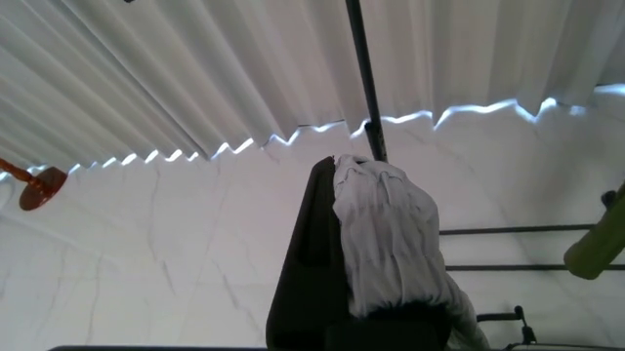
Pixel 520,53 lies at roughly 127.0 cm from the camera.
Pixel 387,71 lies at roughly 144.5 cm from the camera.
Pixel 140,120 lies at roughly 179.3 cm from the camera.
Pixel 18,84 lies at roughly 164.6 cm from the camera.
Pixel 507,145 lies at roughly 137.4 cm from the camera.
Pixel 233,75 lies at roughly 147.9 cm from the camera.
